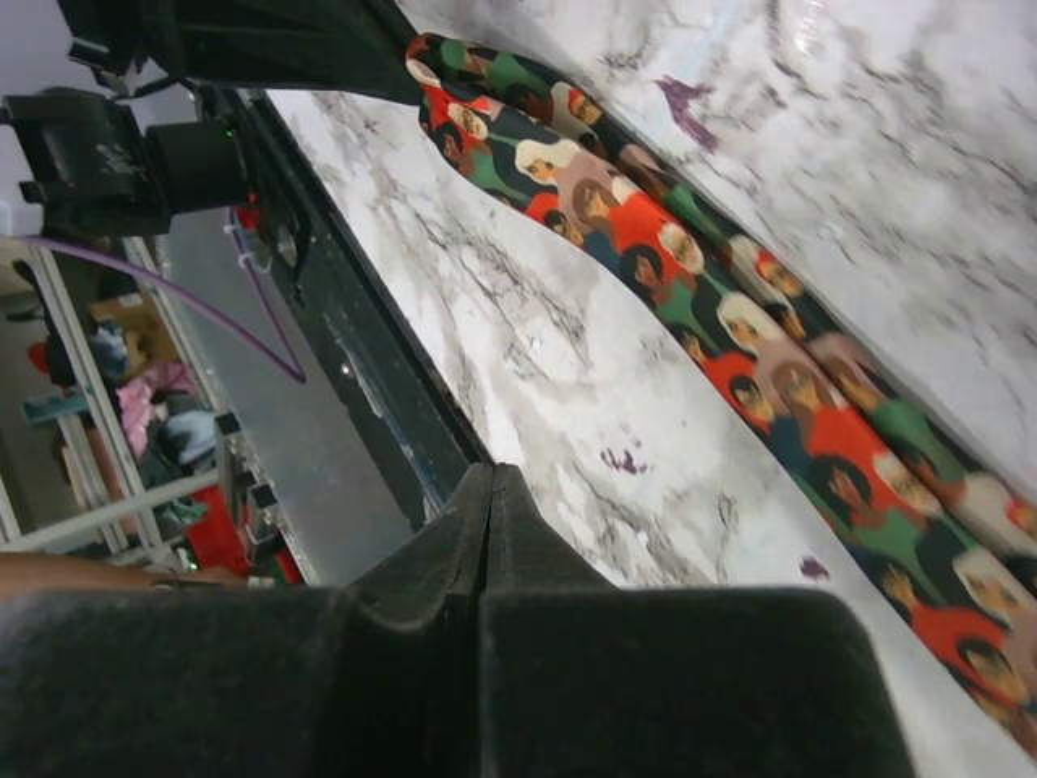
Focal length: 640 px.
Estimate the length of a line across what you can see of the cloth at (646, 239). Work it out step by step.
Actual size ≈ 23.2 cm
Edge pixels: (451, 40), (1001, 601)
Apparent size = √((1001 − 451)² + (601 − 40)²) = 786 px
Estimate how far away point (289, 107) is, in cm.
40.7
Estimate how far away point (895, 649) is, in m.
0.188
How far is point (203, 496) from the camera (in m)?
2.014
